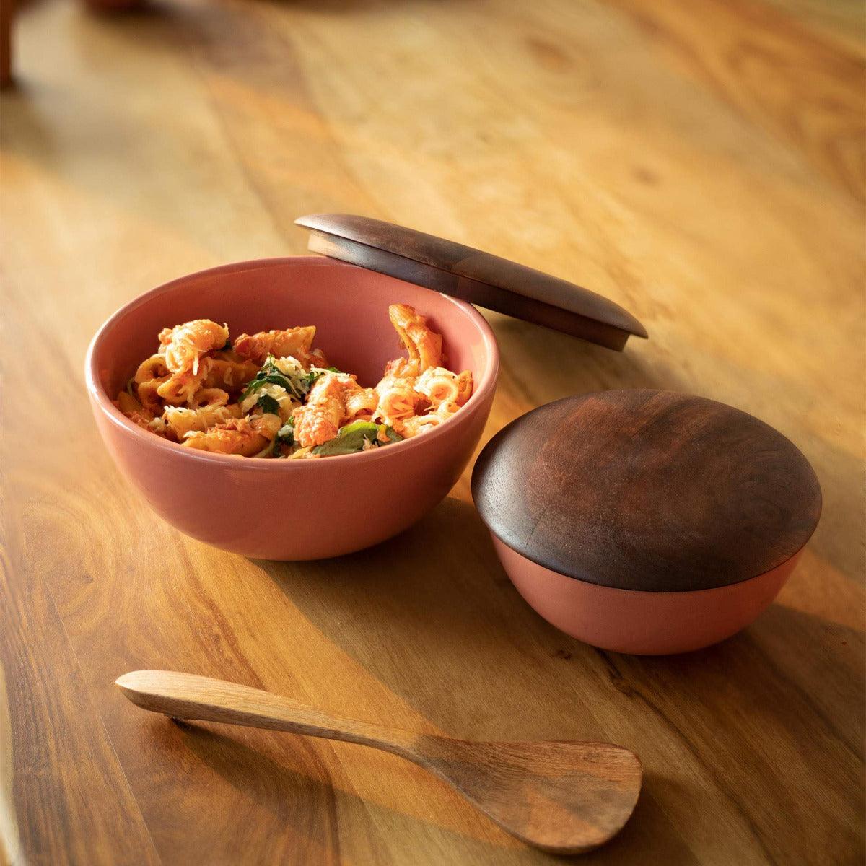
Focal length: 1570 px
Distance between the wooden spoon @ (476, 770) and the dark walnut wood lid @ (471, 276) please
(Unit: cm)
=> 22.0 cm.
Less than 98 cm between the lens and the pasta dish @ (289, 392)?
=> Yes.
Distance of the wooden spoon @ (476, 770) from the lens (cm)?
=> 57.5 cm.
I'm trying to figure out how much farther back the surface at (800, 277) is than the surface at (802, 719). Any idea (cm)?
=> 28.8 cm.
